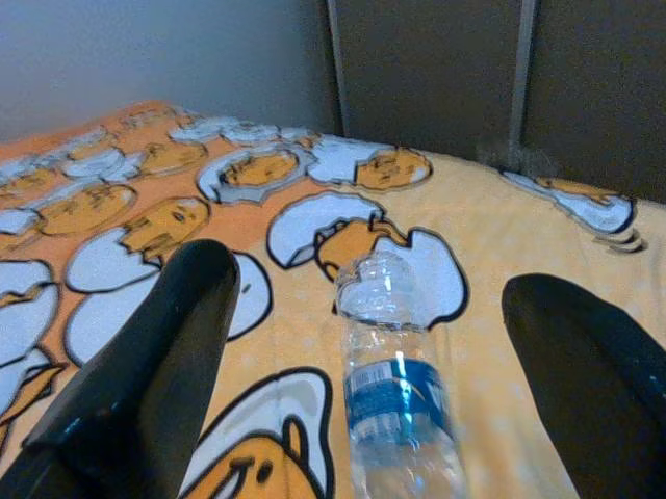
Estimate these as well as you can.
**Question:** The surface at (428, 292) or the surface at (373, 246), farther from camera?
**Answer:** surface at (373, 246)

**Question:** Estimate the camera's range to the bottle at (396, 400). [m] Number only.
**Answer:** 0.229

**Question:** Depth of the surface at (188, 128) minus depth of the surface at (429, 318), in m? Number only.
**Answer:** 0.524

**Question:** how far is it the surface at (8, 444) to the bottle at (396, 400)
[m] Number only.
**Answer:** 0.271

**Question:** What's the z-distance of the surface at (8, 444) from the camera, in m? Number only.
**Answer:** 0.289

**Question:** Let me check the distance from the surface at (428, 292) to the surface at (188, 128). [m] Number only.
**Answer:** 0.688

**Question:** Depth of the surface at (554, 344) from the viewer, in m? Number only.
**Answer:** 0.082

